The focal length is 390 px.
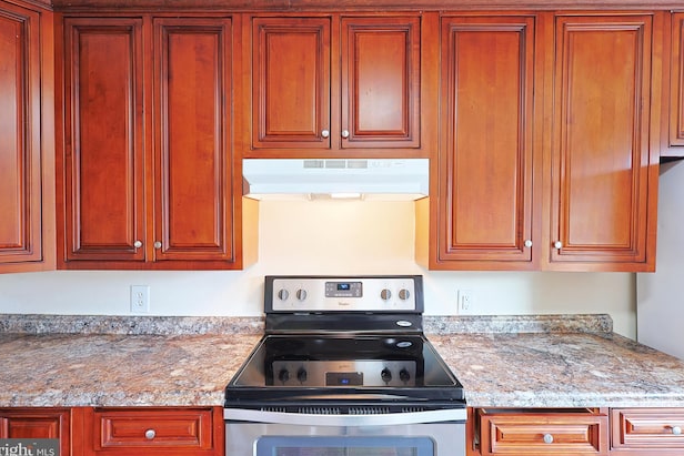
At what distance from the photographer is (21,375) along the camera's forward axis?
1.28 m

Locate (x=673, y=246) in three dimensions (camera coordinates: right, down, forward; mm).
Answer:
(1294, 74, 1532)

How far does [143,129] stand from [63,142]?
0.31 m

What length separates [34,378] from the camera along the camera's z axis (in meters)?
1.25

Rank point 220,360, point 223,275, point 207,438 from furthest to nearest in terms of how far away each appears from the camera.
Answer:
1. point 223,275
2. point 220,360
3. point 207,438

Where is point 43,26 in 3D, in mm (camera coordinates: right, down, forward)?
(-1126, -763, 1450)

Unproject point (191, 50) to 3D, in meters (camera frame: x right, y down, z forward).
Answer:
(-0.58, -0.68, 1.49)

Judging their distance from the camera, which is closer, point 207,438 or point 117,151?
point 207,438

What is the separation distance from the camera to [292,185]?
57.0 inches

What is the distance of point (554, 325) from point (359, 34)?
155cm

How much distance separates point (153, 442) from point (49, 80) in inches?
53.8

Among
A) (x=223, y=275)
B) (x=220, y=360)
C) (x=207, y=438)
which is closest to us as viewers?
(x=207, y=438)

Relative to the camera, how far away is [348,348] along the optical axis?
5.43 feet

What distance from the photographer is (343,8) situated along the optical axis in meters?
1.49

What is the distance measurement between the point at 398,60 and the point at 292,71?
1.34ft

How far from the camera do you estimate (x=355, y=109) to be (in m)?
1.50

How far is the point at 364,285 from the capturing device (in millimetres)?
1792

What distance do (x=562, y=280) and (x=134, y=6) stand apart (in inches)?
85.6

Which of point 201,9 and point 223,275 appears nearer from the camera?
point 201,9

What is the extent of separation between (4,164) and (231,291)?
981mm

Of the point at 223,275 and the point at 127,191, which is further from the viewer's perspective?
the point at 223,275

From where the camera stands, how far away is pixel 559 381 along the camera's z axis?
4.16 feet

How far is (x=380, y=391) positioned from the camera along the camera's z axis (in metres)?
1.20
